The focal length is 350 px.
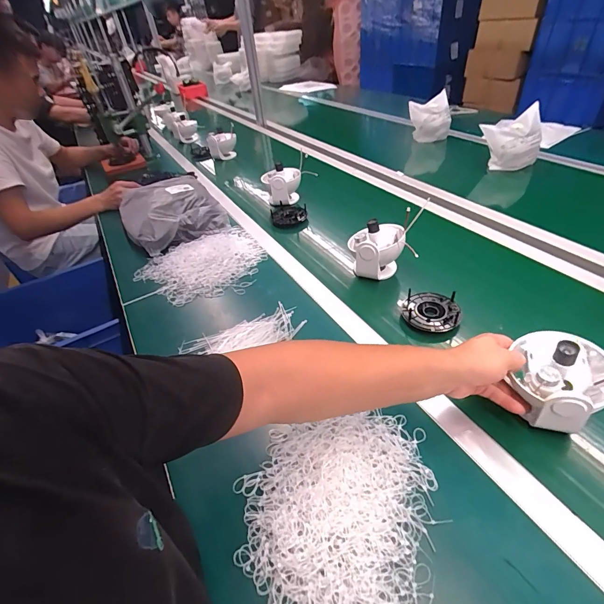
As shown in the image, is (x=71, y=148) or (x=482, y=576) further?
(x=71, y=148)

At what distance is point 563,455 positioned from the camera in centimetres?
46.3

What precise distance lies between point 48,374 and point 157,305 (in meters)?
0.550

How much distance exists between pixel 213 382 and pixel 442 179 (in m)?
1.403

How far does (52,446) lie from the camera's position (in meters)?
0.210

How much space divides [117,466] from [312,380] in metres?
0.202

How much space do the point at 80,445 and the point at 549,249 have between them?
36.65 inches

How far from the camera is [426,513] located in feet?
1.325

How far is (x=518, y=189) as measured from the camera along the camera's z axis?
1137 mm

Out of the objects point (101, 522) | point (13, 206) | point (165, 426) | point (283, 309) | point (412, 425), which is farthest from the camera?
point (13, 206)

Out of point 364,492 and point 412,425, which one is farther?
point 412,425

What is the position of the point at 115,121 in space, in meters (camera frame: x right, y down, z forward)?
(-0.615, -0.597, 1.171)

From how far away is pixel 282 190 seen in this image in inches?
40.36

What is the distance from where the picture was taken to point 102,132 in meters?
1.239

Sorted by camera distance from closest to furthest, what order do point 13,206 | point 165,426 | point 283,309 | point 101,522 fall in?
1. point 101,522
2. point 165,426
3. point 283,309
4. point 13,206

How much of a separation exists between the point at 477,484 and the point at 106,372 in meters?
0.430

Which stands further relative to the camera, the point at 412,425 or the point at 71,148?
the point at 71,148

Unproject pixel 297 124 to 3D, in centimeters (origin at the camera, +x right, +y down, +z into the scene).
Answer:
(-3.4, -121.3, 242.5)

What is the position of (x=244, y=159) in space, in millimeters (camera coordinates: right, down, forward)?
(-235, -584, 1456)

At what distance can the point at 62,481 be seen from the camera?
207mm

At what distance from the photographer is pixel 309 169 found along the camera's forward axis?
3.341 ft

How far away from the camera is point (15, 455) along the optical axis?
7.71 inches

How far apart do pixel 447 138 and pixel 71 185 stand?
169.6 cm
